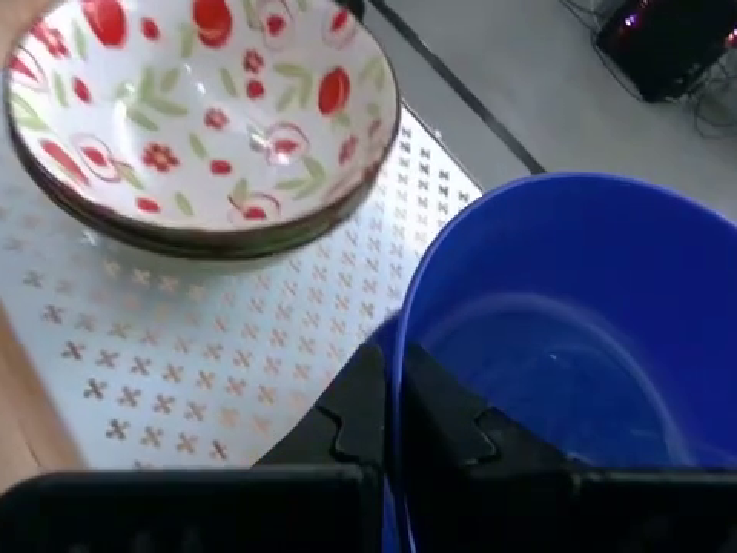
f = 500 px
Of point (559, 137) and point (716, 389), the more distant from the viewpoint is point (559, 137).
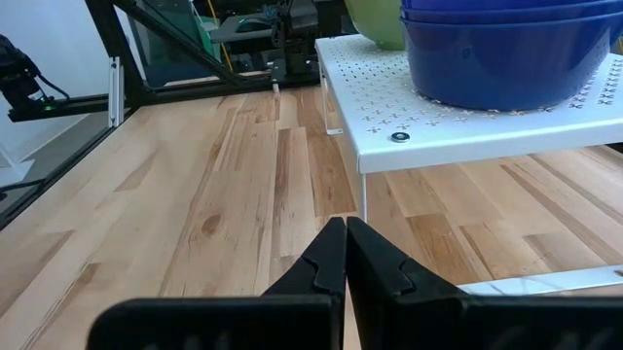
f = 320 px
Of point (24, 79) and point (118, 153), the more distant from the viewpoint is point (24, 79).
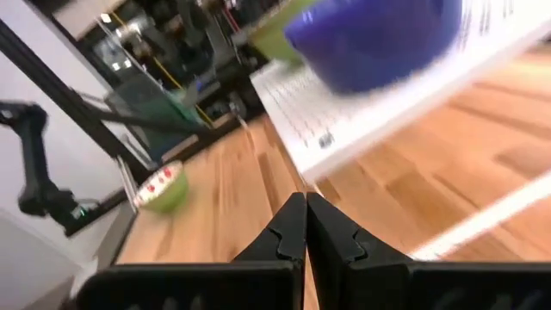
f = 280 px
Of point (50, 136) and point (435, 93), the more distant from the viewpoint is point (50, 136).
